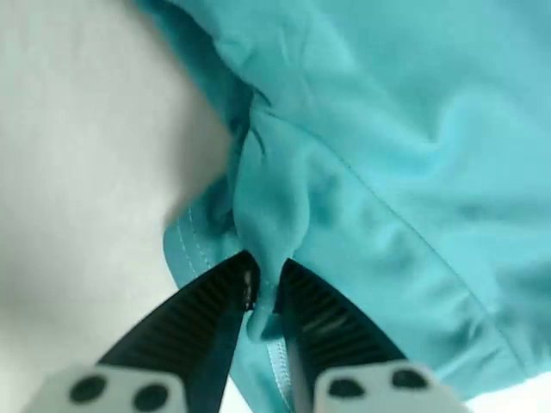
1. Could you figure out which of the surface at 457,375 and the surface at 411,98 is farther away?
the surface at 457,375
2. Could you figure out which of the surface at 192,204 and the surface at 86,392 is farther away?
the surface at 192,204
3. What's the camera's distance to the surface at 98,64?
about 12 centimeters
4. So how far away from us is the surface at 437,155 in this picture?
about 13 centimeters
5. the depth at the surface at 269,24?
about 12 centimeters
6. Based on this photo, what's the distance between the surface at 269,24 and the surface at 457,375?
about 15 centimeters
